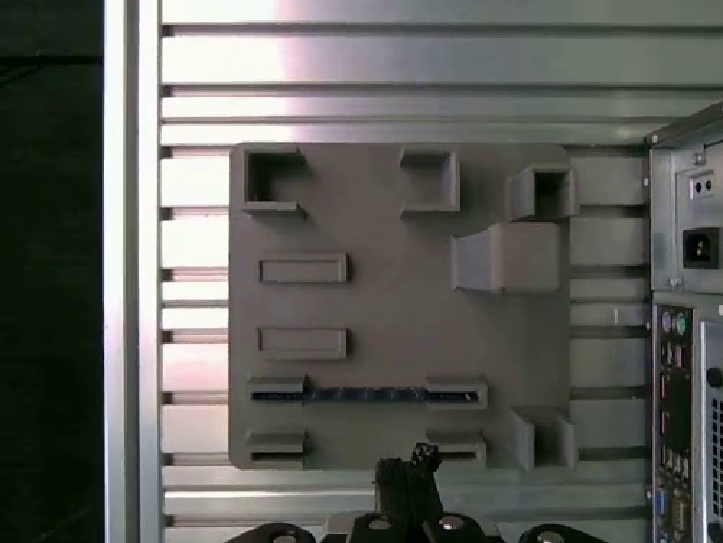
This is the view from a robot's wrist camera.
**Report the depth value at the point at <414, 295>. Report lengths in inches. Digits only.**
14.3

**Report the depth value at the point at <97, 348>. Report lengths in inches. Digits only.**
46.6

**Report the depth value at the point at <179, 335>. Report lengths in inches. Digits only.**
14.7

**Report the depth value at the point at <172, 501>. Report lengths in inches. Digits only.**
14.6

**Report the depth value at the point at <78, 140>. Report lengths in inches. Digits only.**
46.5

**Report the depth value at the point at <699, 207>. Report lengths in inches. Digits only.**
13.2

